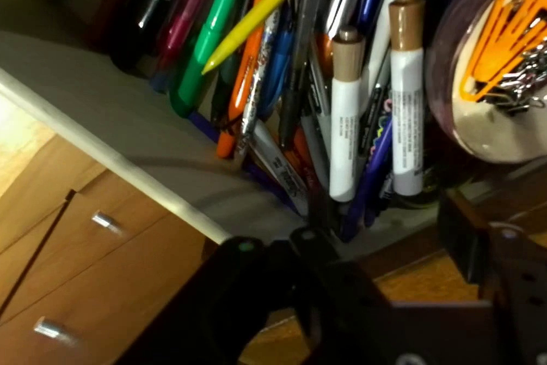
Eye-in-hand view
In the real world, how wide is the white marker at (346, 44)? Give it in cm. 1.6 centimeters
